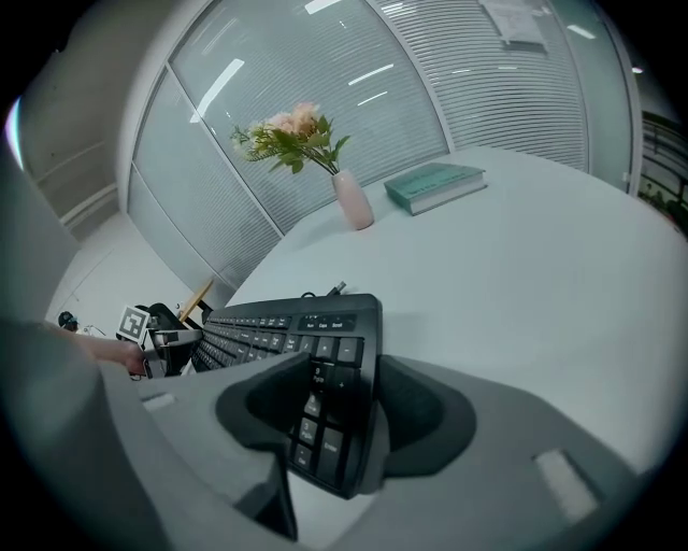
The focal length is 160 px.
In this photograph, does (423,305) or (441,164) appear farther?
(441,164)

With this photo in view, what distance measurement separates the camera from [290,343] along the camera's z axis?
123 mm

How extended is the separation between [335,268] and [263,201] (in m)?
0.770

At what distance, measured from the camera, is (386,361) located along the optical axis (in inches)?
3.59

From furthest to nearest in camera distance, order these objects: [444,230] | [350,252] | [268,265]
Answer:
[268,265] > [350,252] > [444,230]

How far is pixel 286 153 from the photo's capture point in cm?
23.9

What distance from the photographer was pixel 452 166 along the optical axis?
0.284 meters

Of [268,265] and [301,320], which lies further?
[268,265]

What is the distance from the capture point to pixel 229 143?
582mm

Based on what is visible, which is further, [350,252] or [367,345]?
[350,252]

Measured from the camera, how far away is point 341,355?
104 millimetres

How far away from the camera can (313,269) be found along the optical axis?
29.7 cm

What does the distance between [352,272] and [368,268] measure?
0.025 m

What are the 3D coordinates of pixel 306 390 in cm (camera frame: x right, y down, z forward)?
(-2.6, 8.0, 9.5)

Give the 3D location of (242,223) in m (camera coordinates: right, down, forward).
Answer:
(-0.629, -0.304, 0.878)

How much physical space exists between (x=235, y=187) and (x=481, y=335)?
1.079 metres

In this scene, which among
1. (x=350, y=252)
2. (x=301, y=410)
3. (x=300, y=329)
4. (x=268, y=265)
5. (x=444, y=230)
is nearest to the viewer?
(x=301, y=410)

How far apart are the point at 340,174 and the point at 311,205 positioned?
0.560 metres

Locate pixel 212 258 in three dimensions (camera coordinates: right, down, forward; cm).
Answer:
(-109.0, -11.5, 111.5)

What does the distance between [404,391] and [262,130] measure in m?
0.360

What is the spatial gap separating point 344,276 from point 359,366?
0.486ft

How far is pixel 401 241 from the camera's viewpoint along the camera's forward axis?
0.230 m

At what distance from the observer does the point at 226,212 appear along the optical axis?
83.8 centimetres
